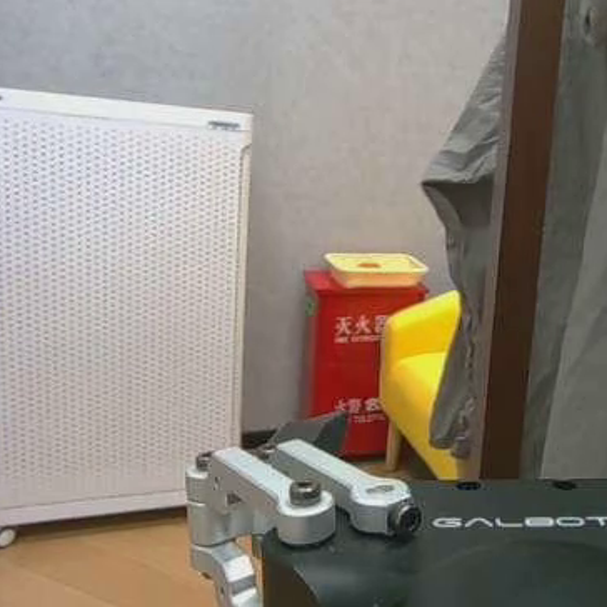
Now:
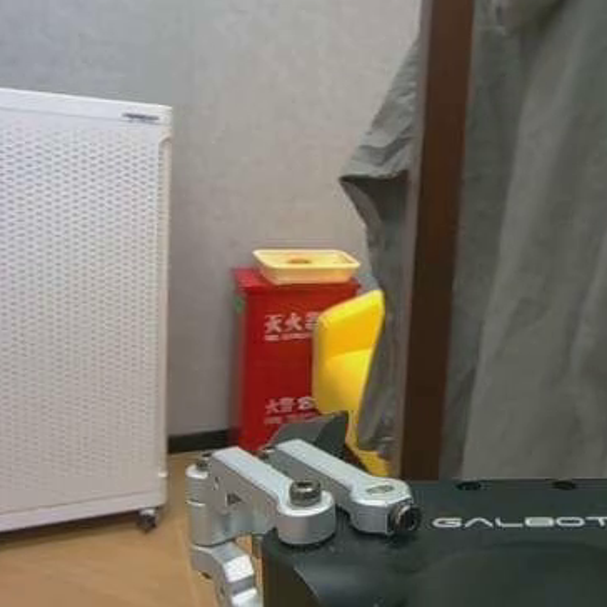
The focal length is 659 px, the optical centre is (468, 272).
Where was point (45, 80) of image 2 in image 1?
[137, 90]
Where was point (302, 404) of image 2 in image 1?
[369, 406]
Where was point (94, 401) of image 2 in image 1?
[174, 394]
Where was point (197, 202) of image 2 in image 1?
[273, 206]
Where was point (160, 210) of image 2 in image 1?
[240, 214]
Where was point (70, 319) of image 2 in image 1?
[155, 316]
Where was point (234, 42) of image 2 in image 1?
[311, 52]
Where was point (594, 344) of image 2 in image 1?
out of view
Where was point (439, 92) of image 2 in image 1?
[523, 102]
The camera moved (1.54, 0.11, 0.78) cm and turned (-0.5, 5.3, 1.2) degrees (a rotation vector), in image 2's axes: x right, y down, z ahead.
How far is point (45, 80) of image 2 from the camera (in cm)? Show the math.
In image 1: (137, 90)
Lens distortion: small
Without the rotation = (137, 90) rotated by (0.5, -5.3, -1.2) degrees = (52, 82)
Shift in x = 52 - 45 = 7 px, too small to triangulate
Depth by eye ≈ 163.2 cm
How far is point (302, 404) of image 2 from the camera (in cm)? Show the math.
In image 1: (369, 406)
Lens distortion: small
Without the rotation = (369, 406) rotated by (0.5, -5.3, -1.2) degrees = (309, 405)
Shift in x = 309 - 302 = 7 px, too small to triangulate
Depth by eye ≈ 181.6 cm
